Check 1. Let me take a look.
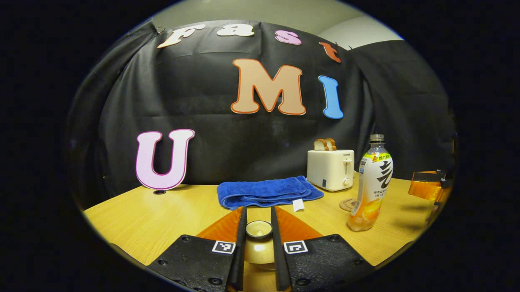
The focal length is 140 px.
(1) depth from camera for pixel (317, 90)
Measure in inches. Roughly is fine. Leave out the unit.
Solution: 24
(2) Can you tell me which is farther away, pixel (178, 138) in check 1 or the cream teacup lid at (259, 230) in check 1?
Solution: pixel (178, 138) in check 1
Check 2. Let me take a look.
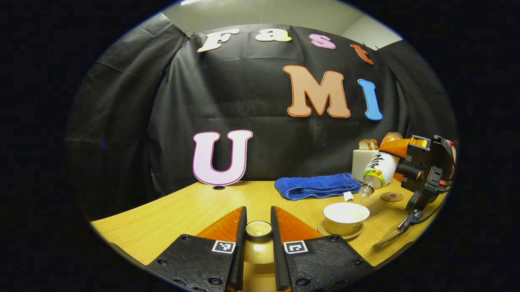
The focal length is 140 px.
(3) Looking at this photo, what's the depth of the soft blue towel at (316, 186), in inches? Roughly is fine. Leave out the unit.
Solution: 17
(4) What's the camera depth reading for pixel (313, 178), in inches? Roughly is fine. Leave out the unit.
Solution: 21
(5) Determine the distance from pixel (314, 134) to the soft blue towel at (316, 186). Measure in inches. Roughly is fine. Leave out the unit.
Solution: 11
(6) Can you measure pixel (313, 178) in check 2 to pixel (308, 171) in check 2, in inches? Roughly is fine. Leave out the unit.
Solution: 4
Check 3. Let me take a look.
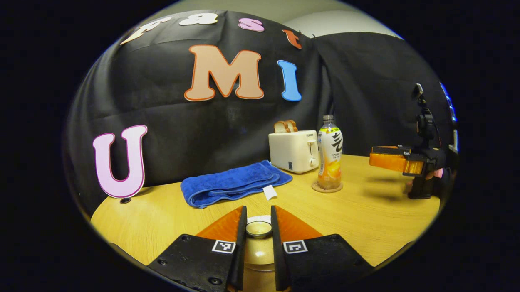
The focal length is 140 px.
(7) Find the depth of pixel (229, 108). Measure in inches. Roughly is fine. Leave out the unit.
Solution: 20
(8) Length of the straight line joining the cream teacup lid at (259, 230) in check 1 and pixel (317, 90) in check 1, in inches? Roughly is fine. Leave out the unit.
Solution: 28
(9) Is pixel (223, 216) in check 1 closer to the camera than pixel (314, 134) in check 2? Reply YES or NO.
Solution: YES
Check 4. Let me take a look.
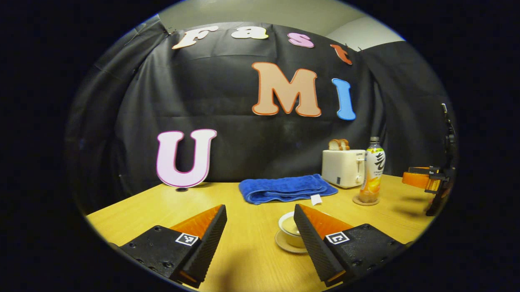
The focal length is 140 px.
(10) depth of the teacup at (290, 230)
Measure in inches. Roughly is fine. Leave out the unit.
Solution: 6
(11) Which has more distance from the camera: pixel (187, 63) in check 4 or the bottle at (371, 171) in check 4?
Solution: pixel (187, 63) in check 4
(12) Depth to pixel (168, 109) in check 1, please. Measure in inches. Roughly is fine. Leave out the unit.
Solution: 18
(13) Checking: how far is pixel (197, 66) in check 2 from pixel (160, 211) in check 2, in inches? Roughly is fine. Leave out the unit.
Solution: 33
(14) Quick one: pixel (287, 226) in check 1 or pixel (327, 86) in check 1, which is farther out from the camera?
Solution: pixel (327, 86) in check 1
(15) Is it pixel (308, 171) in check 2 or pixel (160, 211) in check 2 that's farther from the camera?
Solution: pixel (308, 171) in check 2
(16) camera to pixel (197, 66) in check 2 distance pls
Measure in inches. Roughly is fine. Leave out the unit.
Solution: 24
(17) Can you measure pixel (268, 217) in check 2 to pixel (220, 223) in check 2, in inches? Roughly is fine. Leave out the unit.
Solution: 9
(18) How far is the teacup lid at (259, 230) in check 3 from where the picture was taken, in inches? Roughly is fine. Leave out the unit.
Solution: 4
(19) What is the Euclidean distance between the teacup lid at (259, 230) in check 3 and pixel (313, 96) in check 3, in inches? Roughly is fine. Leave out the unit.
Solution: 33
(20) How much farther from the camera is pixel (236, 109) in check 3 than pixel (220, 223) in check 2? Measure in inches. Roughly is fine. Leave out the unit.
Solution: 17
